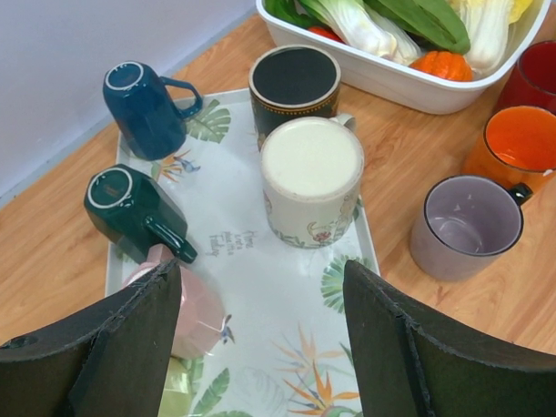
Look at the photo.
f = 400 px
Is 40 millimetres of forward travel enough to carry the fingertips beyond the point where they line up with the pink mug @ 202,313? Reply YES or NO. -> NO.
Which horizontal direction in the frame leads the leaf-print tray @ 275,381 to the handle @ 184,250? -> Left.
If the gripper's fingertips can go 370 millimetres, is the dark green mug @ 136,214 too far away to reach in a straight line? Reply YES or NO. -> NO.
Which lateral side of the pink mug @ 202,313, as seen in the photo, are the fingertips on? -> Right.
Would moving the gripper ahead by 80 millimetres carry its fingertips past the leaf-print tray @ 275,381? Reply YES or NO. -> YES.
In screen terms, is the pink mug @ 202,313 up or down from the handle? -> Down.
